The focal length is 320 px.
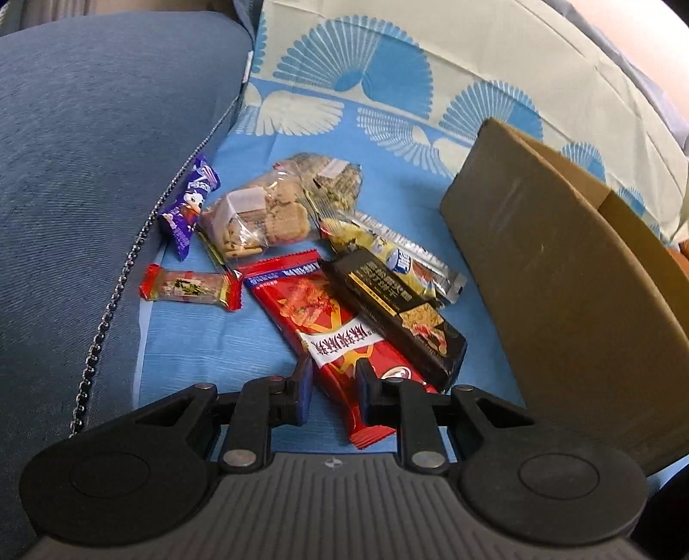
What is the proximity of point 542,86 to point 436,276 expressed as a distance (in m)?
0.583

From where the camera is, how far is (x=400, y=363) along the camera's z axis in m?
0.184

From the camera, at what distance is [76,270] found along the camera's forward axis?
3.76 inches

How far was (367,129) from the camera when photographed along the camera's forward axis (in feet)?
1.551

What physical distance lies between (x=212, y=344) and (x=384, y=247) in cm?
13.9

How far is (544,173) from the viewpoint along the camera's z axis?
200 mm

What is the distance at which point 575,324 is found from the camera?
0.552ft

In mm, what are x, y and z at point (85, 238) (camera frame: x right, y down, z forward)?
(-102, -20, 99)

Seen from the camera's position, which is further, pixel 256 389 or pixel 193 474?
pixel 256 389

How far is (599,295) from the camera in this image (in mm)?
150

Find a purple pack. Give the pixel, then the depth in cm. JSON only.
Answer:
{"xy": [189, 206], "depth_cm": 21.7}

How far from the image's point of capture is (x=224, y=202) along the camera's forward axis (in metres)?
0.197

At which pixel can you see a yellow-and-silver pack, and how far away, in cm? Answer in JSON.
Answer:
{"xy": [396, 254], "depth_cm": 23.2}

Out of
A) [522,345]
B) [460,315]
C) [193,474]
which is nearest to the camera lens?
[193,474]

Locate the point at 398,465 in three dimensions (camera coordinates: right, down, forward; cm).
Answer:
(1.3, 3.7, 5.9)

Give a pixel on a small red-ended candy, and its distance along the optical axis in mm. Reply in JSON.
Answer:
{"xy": [189, 288], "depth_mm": 182}

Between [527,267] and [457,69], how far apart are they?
451 millimetres

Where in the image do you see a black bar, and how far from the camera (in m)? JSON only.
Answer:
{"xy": [396, 310], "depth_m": 0.195}

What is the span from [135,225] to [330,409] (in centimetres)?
15.0

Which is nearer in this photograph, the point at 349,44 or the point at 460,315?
the point at 460,315

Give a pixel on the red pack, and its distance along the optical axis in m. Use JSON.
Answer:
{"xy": [336, 327], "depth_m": 0.192}

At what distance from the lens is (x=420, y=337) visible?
0.614ft

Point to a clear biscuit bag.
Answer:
(258, 219)
